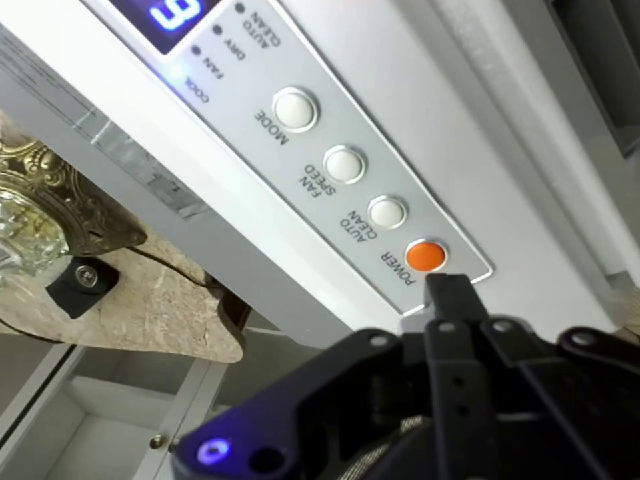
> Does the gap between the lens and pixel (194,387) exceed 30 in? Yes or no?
Yes.
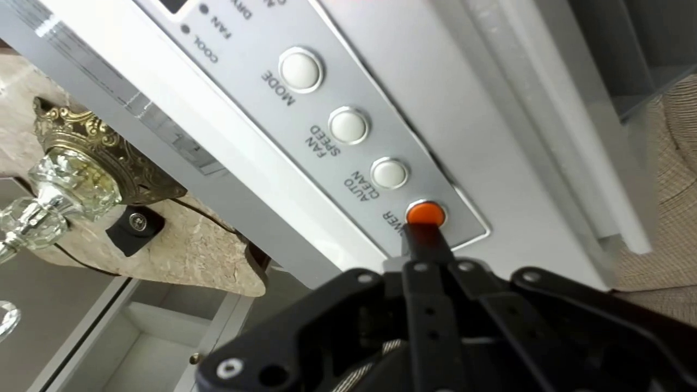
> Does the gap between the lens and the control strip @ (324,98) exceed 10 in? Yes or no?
No.
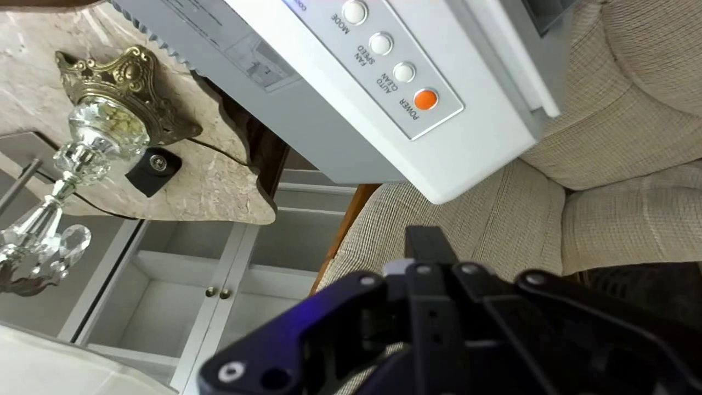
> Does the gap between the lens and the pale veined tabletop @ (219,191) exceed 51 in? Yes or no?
No.
